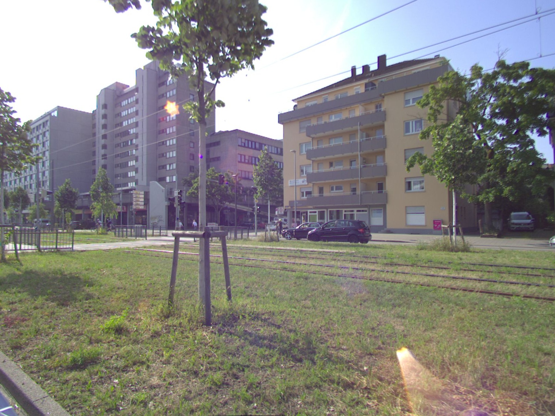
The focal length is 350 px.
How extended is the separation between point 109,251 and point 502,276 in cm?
1549

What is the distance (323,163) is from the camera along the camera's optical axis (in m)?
42.2

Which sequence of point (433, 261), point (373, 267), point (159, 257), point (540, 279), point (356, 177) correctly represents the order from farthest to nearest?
1. point (356, 177)
2. point (159, 257)
3. point (433, 261)
4. point (373, 267)
5. point (540, 279)

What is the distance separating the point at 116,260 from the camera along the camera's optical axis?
1189 cm

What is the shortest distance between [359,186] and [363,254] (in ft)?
86.3

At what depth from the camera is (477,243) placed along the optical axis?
15322mm

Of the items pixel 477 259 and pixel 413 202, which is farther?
pixel 413 202

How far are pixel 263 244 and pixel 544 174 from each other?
2114 centimetres

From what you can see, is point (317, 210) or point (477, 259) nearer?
point (477, 259)

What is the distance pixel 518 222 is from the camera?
33.2 meters

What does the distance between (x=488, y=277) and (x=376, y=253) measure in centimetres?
557

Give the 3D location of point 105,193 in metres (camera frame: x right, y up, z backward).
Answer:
(-17.04, 1.40, -33.22)

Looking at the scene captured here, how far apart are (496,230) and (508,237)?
55.6 inches

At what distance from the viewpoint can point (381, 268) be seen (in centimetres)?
1006

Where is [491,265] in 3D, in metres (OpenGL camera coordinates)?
(6.25, -1.64, -10.65)

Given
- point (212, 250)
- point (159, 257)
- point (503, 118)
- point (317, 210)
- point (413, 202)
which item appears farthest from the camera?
point (317, 210)

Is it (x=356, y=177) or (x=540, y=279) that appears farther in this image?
(x=356, y=177)

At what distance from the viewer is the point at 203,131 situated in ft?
15.3

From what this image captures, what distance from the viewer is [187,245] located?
66.6ft

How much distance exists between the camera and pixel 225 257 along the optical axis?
13091 millimetres

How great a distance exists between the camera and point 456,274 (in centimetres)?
906

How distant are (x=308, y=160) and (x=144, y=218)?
46665 mm

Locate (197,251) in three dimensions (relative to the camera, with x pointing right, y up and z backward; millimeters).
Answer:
(-3727, -1956, -15936)
